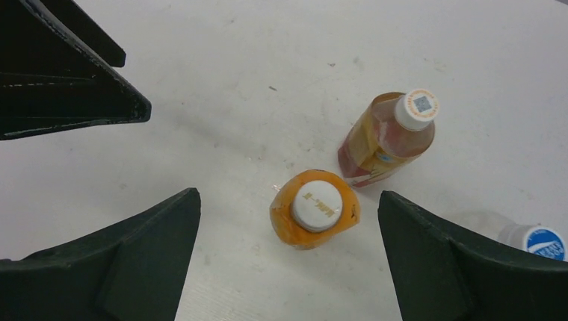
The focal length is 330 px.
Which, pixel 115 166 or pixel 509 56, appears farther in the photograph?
pixel 509 56

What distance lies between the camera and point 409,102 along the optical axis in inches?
9.80

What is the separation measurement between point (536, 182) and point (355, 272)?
0.278 meters

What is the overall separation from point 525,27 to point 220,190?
0.521m

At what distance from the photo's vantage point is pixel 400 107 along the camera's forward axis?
255mm

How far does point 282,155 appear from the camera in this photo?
1.399 ft

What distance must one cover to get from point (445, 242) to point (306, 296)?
0.333m

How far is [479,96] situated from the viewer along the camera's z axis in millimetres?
451

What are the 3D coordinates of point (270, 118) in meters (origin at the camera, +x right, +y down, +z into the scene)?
(-0.017, -0.057, 0.439)

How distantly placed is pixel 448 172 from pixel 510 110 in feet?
0.455

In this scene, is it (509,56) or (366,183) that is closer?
(366,183)

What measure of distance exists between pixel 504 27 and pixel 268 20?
1.190 feet

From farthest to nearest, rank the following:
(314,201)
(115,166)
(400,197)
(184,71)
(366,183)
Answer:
(184,71)
(115,166)
(366,183)
(314,201)
(400,197)

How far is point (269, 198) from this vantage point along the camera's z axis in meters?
0.412

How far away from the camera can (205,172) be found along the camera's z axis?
0.419 m

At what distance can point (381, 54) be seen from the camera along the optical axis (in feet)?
1.527

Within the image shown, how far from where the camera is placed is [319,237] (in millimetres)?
220

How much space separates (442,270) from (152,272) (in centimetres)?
8.4

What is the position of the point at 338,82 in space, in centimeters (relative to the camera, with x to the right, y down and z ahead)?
(7.7, -11.0, 45.3)

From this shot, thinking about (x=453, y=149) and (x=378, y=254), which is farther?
(x=453, y=149)

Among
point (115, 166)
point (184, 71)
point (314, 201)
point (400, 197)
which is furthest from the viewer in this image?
point (184, 71)

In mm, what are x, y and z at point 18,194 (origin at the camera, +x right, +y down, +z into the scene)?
(-328, 42, 409)

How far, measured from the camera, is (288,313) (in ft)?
1.251
